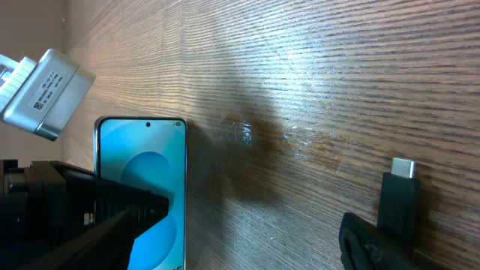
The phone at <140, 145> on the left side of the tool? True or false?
true
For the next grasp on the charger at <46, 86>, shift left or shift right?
left
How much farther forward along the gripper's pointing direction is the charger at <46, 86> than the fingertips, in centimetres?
~3.8 centimetres
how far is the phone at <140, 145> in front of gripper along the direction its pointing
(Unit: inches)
~3.1 inches
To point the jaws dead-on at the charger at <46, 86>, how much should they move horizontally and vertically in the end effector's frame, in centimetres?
left: 8.9 centimetres, up: 4.5 centimetres
